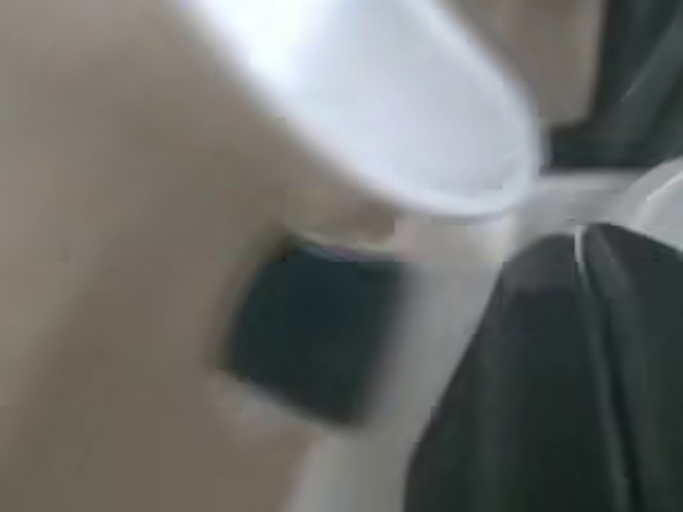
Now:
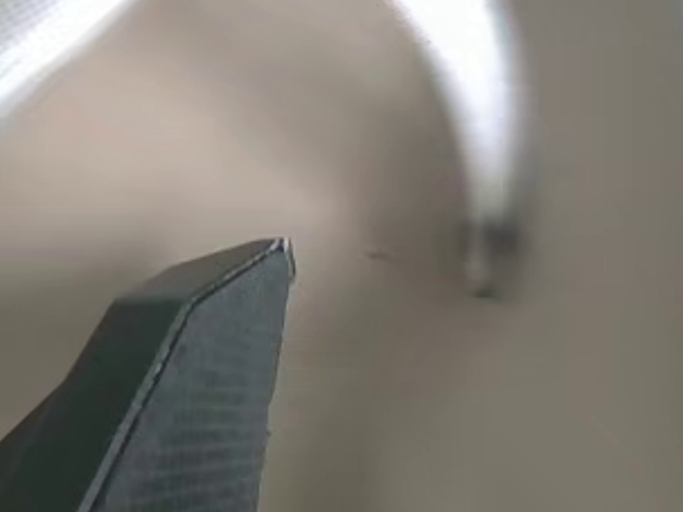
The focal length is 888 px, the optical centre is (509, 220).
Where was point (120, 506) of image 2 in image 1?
on the gripper
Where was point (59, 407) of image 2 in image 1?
on the gripper
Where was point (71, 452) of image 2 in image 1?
on the gripper
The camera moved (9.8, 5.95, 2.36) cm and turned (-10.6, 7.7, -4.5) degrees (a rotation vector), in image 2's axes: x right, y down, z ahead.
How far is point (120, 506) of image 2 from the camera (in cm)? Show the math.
Match in image 1: it moves with the camera, so can't triangulate
Estimated depth ≈ 6.0 cm
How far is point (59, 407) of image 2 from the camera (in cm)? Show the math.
Match in image 1: it moves with the camera, so can't triangulate
Estimated depth ≈ 6.4 cm
